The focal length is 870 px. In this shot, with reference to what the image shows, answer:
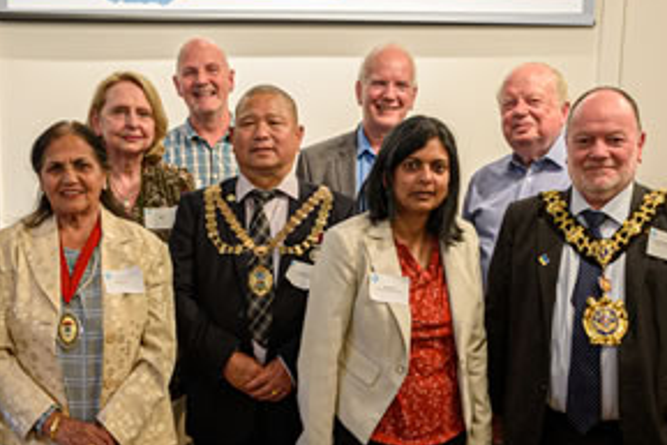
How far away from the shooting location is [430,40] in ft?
13.5

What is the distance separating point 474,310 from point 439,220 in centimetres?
25

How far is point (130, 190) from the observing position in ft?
9.02

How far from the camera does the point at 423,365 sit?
7.06 feet

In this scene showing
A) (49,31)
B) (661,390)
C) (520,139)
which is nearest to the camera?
(661,390)

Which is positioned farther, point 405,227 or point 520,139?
point 520,139

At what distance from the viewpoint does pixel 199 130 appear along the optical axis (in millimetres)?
3244

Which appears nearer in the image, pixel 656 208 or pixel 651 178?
pixel 656 208

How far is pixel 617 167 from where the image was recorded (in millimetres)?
2187

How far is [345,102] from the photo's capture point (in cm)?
414

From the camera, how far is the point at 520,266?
89.7 inches

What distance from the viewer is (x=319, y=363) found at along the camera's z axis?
212 cm

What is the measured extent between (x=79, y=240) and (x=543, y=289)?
3.89ft

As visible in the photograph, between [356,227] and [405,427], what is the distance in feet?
1.70

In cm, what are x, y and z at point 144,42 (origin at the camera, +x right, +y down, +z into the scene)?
(-87, -82, 408)

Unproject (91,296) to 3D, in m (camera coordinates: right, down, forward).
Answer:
(-0.60, 0.18, 2.13)

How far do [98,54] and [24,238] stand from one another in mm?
2105

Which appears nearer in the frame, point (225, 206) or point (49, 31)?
point (225, 206)

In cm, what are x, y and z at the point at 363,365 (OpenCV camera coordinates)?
(7, 36, 213)

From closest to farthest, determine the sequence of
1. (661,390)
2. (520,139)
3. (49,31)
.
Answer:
1. (661,390)
2. (520,139)
3. (49,31)

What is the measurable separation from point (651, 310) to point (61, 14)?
2.99m

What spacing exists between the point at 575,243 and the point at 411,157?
49cm

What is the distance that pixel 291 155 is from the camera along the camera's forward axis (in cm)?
238
